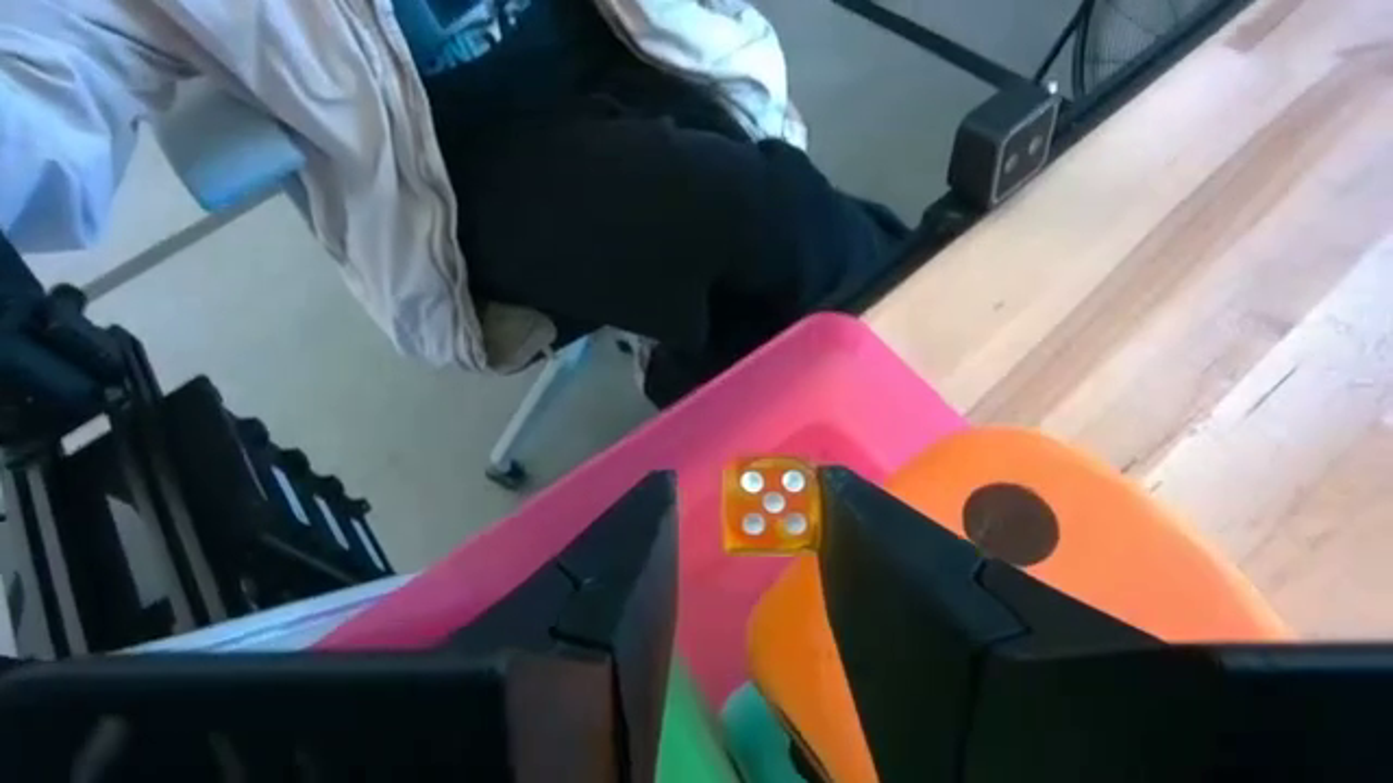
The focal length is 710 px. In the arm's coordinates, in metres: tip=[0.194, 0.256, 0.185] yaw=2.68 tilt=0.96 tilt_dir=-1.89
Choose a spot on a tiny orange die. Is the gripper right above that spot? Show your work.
Tiny orange die: pixel (771, 505)
Where the gripper would land: (761, 509)
Error right in the picture ≈ 0.002 m
Error up in the picture ≈ 0.000 m
Picture right, in the arm's axes = (cos(yaw), sin(yaw)) = (cos(2.68), sin(2.68)) = (-0.895, 0.445)
Picture up, in the arm's axes = (-sin(yaw), cos(yaw)) = (-0.445, -0.895)
Move = error right · picture right + error up · picture up = 0.002 · (-0.895, 0.445) + 0.000 · (-0.445, -0.895) = (-0.002, 0.001) m
Target = tip + move = (0.194, 0.256) + (-0.002, 0.001) = (0.192, 0.257) m
Distance to move = √((-0.002)² + 0.001²) = 0.002 m
Lined up (within 0.02 m)? 0.002 < 0.02, so yes
